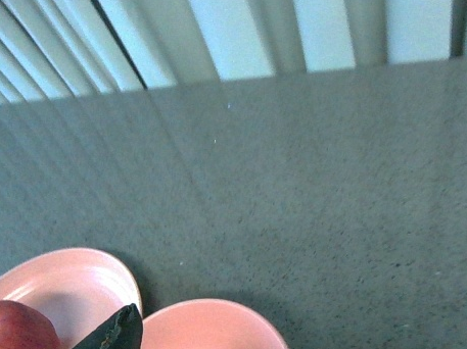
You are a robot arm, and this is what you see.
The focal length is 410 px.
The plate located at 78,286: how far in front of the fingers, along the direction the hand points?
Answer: 226 millimetres more.
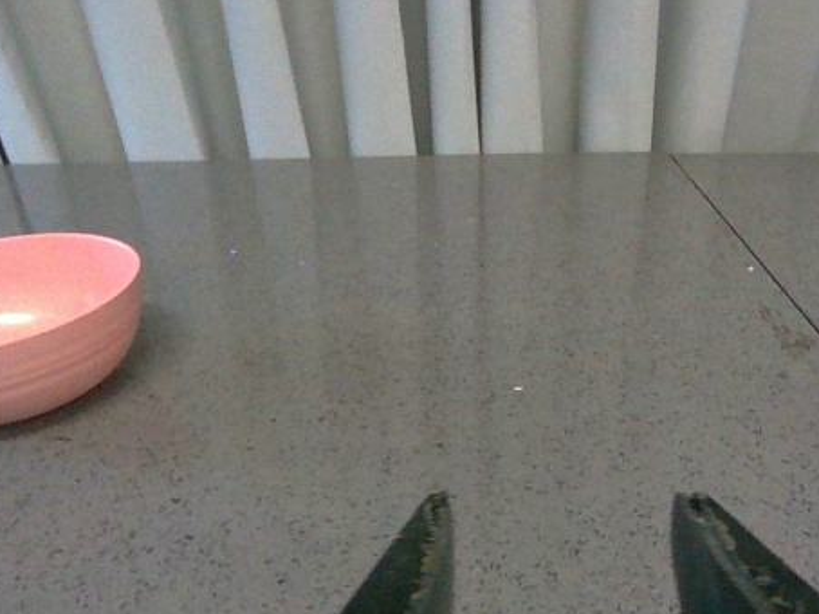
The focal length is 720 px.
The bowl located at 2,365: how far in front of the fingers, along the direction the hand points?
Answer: 165 millimetres more.
